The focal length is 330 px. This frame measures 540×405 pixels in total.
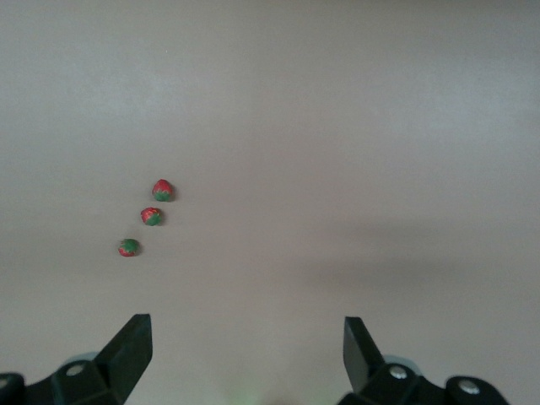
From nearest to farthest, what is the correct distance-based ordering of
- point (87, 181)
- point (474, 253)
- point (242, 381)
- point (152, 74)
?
1. point (152, 74)
2. point (87, 181)
3. point (474, 253)
4. point (242, 381)

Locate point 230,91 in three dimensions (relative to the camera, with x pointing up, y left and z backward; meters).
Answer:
(0.190, 0.070, -0.551)

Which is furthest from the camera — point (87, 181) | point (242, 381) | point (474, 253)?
point (242, 381)

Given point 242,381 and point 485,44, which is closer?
point 485,44

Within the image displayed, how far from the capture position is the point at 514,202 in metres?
0.60

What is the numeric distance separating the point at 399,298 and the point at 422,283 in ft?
0.17

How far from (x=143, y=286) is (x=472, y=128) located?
0.67m

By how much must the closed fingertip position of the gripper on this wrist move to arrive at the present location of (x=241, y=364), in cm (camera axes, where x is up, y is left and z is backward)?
(-26.8, 5.1, -49.6)

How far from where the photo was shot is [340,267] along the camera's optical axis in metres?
0.62

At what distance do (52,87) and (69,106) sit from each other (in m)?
0.04

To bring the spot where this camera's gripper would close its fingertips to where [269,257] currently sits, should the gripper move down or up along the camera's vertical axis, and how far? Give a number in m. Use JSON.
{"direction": "down", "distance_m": 0.041}

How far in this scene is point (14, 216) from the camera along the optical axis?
587 millimetres

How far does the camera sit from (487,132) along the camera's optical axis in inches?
22.61

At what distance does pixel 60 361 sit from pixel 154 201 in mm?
389

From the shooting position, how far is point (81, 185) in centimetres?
58.0

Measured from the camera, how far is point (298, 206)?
1.952 feet

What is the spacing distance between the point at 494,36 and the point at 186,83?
1.714ft

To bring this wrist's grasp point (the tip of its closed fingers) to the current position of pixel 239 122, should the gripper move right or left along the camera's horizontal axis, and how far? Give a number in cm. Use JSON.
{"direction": "left", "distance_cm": 4.6}

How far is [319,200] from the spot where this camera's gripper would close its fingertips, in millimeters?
445

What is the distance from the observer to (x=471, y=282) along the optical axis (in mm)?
632

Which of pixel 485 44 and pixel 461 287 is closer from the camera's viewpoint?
pixel 485 44

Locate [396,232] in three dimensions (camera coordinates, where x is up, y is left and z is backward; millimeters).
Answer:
(-53, -233, -608)

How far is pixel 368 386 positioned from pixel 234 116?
0.51 meters

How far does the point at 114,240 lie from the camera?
23.74 inches

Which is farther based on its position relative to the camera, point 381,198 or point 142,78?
point 381,198

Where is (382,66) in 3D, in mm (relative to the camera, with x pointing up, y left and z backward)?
(232, -186, -548)

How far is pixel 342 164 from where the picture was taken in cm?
58.1
